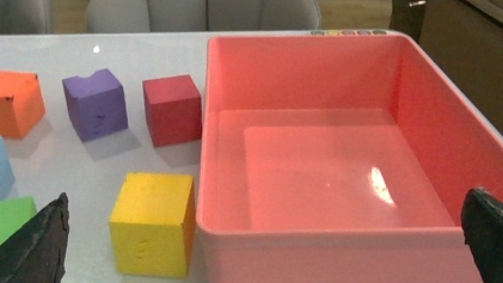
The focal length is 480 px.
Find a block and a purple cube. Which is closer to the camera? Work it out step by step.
Block: at (152, 221), depth ≈ 37.6 cm
Purple cube: at (96, 105), depth ≈ 56.5 cm
Comparison: 37.6 < 56.5
Answer: block
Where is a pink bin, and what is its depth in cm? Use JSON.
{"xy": [345, 152], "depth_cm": 55.3}
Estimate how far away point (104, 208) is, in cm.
48.3
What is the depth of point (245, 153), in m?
0.56
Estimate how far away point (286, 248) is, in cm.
31.6
